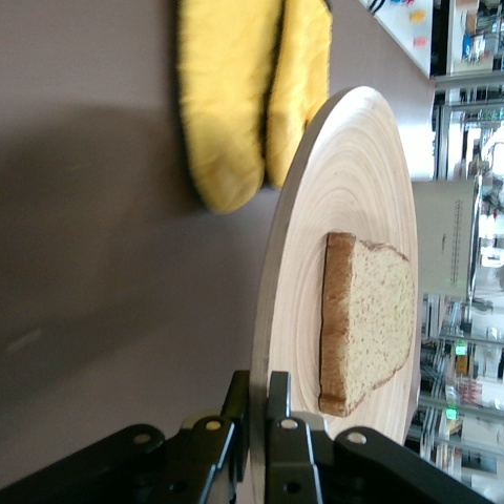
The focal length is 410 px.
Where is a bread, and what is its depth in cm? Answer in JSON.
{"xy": [370, 289], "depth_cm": 28.0}
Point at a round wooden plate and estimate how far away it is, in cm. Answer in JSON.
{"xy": [349, 183], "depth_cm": 26.2}
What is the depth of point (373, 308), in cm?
28.6
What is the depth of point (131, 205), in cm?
24.9
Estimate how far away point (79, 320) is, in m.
0.222
